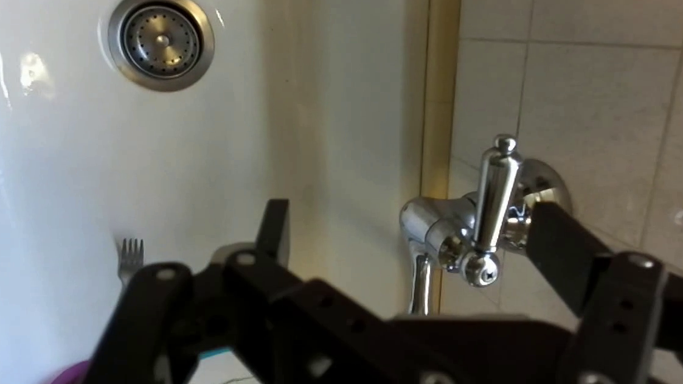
Lengthwise, the faucet handle comes in at around 6.3 centimeters.
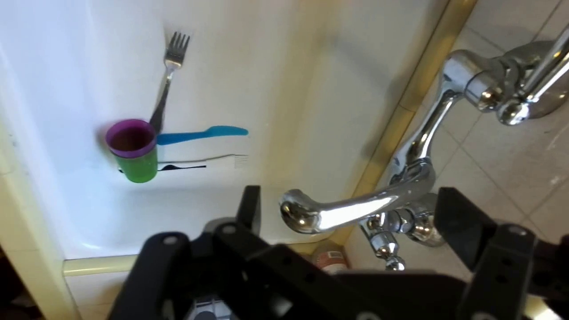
Lengthwise, the purple-green cup comes in at around 11.6 centimeters.
